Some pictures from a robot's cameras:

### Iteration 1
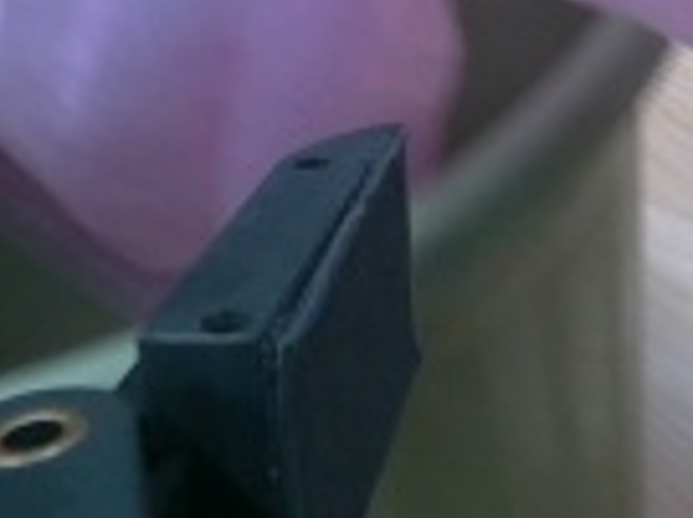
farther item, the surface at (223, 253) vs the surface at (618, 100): The surface at (618, 100).
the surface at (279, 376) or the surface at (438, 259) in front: The surface at (279, 376).

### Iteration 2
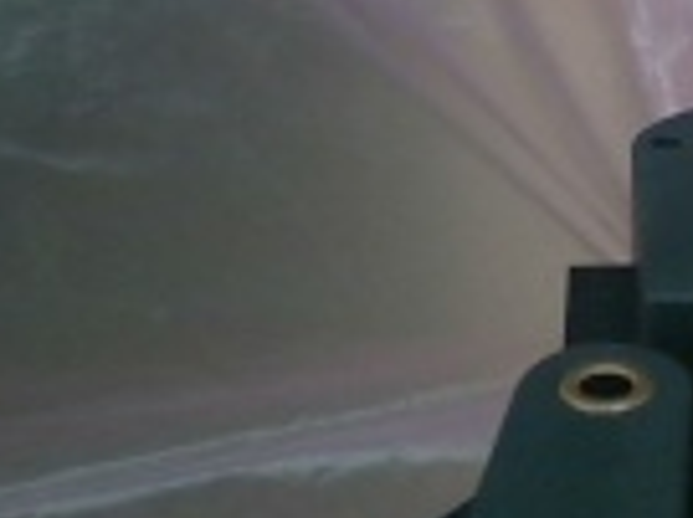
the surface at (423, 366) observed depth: 27.3 cm.

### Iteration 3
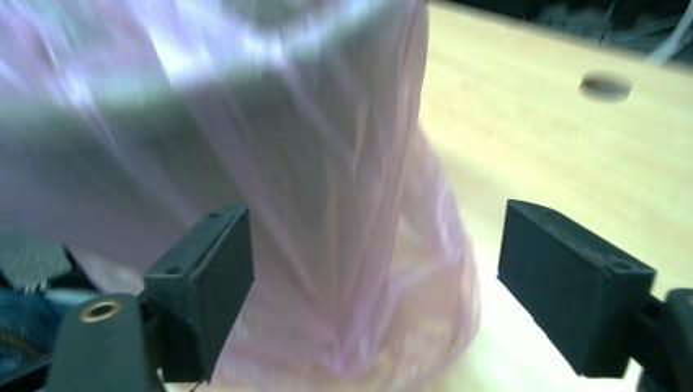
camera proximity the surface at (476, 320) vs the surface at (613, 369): The surface at (613, 369).
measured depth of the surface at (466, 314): 24.6 cm.
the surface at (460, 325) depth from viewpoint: 24.1 cm.
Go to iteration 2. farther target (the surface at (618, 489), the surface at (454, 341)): The surface at (454, 341).
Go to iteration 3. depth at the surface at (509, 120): 38.2 cm.
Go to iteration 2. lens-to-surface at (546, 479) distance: 6.2 cm.
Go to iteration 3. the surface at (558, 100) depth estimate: 39.7 cm.
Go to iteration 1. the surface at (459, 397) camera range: 17.2 cm.
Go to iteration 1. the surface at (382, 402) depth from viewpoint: 9.1 cm.
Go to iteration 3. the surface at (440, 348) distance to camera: 23.3 cm.
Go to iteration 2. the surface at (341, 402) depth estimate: 27.2 cm.
